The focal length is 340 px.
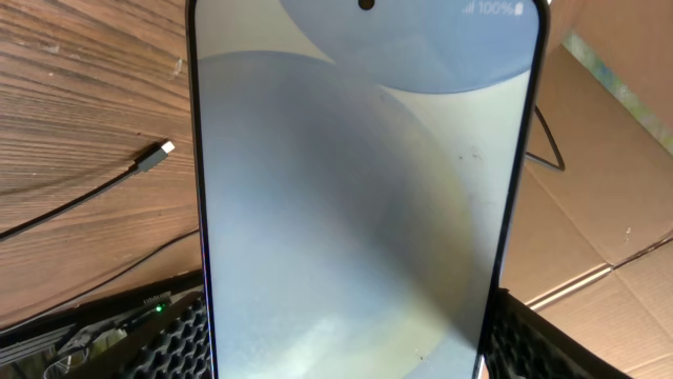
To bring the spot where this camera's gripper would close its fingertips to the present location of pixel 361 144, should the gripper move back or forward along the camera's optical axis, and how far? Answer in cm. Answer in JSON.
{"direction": "back", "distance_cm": 1.9}

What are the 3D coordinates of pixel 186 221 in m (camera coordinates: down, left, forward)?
(0.035, 0.167, 0.378)

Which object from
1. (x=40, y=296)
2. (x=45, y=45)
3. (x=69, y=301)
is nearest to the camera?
(x=45, y=45)

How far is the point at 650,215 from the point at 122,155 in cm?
91.8

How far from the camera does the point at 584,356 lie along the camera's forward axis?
6.3 centimetres

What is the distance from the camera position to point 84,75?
165 mm

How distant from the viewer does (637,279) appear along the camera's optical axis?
707 millimetres

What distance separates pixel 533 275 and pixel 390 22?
2.847 feet

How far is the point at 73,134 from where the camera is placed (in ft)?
0.62

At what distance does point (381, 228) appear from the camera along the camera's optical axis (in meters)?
0.08

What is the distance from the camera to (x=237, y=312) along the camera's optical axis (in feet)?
0.31

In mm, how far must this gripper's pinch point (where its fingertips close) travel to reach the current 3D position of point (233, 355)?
32

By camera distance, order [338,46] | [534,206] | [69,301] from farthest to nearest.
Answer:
[534,206] → [69,301] → [338,46]

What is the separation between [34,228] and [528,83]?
310mm

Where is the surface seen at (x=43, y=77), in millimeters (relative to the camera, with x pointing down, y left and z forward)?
(-52, 135, 155)

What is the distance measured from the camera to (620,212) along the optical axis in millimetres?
714

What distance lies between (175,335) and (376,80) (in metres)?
0.08

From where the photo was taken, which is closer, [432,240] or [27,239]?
[432,240]

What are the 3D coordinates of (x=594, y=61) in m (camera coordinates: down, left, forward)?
(-0.264, -0.528, 0.695)

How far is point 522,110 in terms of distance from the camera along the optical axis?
7.3cm

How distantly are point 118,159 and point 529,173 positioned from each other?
804 mm

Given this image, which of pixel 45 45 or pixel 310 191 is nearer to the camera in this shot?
pixel 310 191

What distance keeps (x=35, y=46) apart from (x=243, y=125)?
5.23 inches

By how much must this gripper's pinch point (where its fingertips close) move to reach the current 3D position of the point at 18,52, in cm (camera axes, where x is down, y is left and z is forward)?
(-9.1, 13.2, 4.6)

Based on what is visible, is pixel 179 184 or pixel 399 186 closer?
pixel 399 186

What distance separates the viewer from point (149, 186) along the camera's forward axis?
280 mm

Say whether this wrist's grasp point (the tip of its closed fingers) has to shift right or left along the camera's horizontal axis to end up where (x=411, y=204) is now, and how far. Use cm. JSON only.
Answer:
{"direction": "right", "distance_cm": 1.8}
